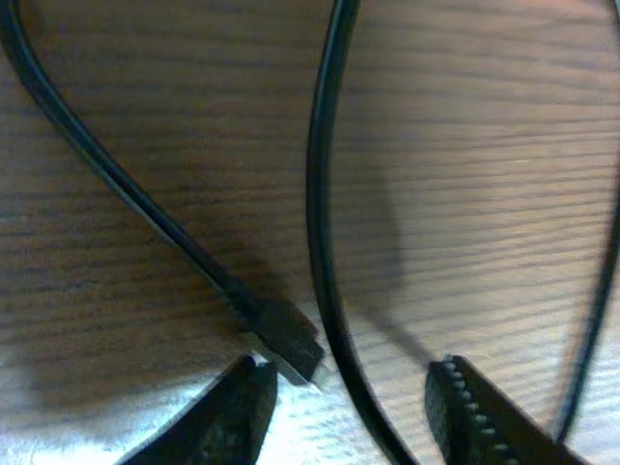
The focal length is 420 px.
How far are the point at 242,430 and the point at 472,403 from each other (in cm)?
4.4

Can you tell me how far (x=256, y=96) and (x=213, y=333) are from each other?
57mm

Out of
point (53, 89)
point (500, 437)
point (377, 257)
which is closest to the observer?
point (500, 437)

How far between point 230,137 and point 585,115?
0.109 metres

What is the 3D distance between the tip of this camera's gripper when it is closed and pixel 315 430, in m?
0.029

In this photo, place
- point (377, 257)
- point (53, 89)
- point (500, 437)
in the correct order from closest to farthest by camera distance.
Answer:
1. point (500, 437)
2. point (53, 89)
3. point (377, 257)

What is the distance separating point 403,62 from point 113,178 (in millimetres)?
74

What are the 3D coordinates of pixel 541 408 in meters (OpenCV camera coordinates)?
(0.080, 0.061, 0.137)

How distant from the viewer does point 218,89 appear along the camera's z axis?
0.095 m

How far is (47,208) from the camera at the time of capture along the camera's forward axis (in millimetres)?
90

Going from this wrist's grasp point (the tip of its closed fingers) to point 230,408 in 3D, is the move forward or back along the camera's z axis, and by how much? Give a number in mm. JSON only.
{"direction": "back", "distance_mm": 21}

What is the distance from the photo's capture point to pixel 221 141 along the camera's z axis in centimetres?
9.7

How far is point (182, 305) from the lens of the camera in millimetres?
100

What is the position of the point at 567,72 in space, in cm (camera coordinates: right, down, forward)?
(7.8, -4.9, 11.9)

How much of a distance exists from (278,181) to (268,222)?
0.033ft

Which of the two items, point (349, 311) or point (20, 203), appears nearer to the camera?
point (20, 203)

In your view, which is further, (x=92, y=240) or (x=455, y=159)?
(x=455, y=159)

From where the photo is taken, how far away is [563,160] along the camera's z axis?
0.406 feet

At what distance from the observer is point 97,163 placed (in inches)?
3.57

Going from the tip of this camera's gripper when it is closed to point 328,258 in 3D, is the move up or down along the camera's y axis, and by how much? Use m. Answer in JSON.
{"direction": "up", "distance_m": 0.027}

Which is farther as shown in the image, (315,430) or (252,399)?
(315,430)

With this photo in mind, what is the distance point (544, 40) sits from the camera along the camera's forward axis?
4.54 inches

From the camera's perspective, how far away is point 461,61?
10.9 centimetres

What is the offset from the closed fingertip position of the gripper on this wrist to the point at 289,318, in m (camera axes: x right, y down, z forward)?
(-0.014, -0.012, 0.011)

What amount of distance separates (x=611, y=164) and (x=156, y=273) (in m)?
0.141

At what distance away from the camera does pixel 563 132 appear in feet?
0.401

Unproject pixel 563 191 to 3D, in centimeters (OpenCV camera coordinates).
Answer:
(8.1, -1.3, 12.6)
